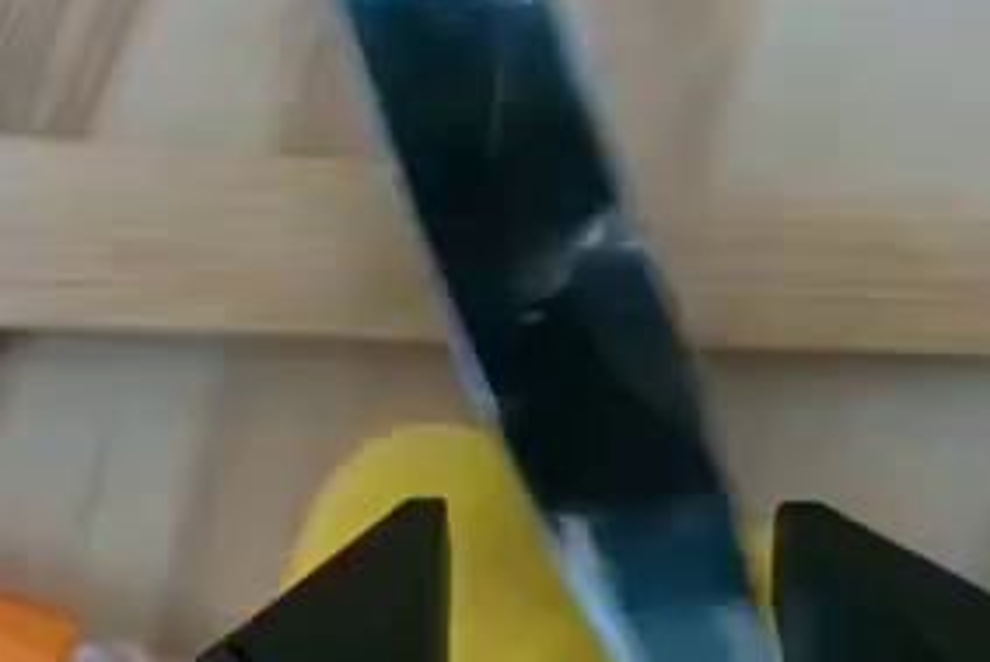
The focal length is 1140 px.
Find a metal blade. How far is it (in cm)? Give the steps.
Location: (522, 267)
Opposite edges: (476, 379), (671, 310)
Span in the image = √((671 − 476)² + (379 − 310)²) = 207 px
True span ≈ 1.8 cm
Distance = focal length × true span / span in the image = 1140 × 1.8 / 207 = 9.9 cm
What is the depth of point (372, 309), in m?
0.11
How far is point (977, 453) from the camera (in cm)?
12.5
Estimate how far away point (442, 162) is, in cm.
9.3
